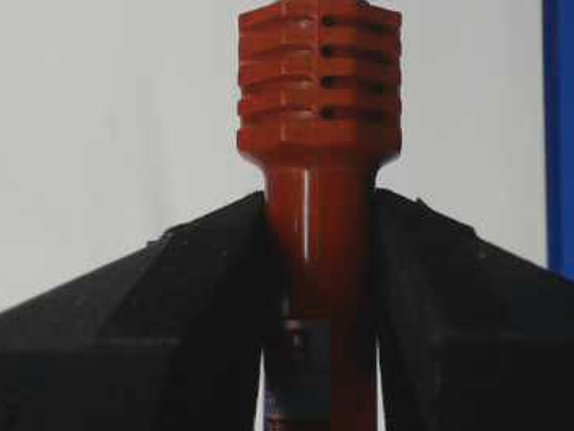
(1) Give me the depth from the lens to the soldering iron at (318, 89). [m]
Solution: 0.140 m
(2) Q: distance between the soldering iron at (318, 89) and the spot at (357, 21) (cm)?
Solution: 1.1 cm
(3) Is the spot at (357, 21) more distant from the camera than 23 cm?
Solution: No
